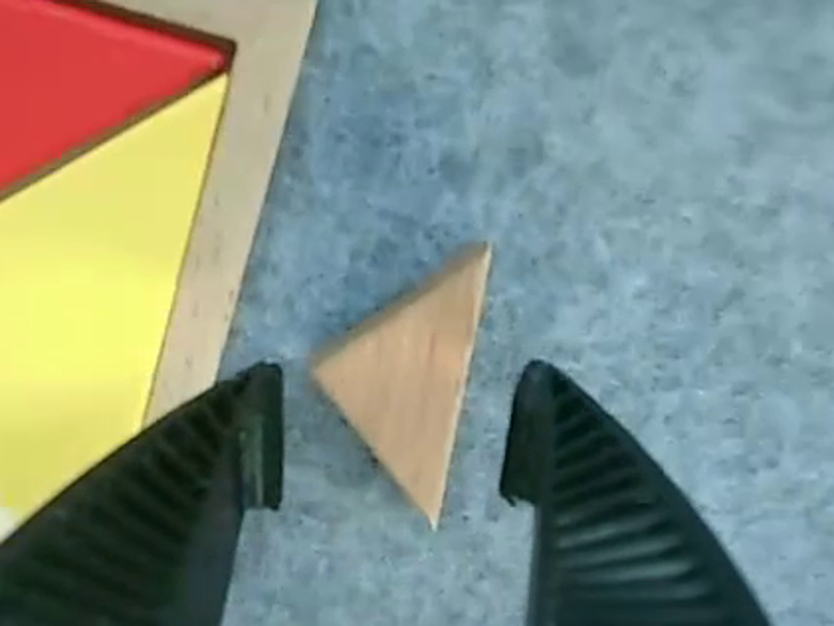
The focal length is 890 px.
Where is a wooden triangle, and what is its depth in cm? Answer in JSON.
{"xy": [397, 375], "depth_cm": 14.0}
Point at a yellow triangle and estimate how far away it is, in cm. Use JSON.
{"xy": [26, 319], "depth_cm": 13.9}
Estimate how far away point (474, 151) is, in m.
0.141
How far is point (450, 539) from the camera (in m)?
0.158
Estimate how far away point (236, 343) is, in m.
0.150
